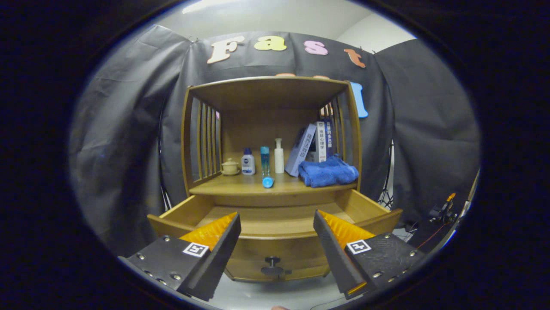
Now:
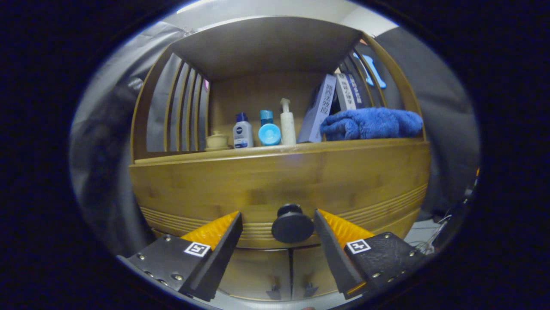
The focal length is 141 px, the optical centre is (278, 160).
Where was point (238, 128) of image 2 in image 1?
[245, 159]
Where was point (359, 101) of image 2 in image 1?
[329, 146]
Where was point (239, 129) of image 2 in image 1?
[246, 160]
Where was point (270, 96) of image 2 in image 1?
[268, 130]
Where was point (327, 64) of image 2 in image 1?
[315, 104]
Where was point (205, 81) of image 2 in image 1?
[217, 113]
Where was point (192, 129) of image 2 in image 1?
[212, 157]
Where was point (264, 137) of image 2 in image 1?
[264, 183]
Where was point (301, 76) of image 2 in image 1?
[294, 113]
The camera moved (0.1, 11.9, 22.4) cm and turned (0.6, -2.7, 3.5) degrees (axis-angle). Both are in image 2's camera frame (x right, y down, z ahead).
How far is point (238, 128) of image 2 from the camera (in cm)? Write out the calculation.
In image 1: (245, 159)
Lens distortion: too large to triangulate
Estimated depth: about 41.3 cm
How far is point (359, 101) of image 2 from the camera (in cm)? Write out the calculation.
In image 1: (329, 146)
Lens distortion: too large to triangulate
Estimated depth: about 32.9 cm
